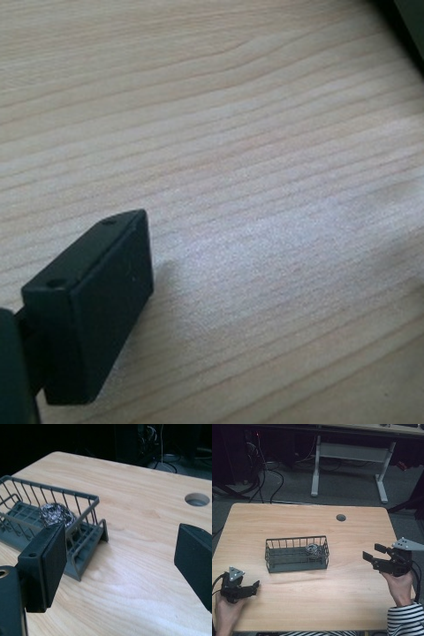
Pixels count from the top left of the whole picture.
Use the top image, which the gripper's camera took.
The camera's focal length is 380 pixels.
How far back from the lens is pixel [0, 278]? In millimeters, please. 115 millimeters
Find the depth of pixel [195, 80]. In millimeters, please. 144 millimeters
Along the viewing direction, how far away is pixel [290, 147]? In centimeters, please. 12.7 centimeters
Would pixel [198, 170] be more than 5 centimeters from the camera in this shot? yes
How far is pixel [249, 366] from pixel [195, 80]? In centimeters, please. 10.1 centimeters
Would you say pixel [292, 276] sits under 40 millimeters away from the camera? no
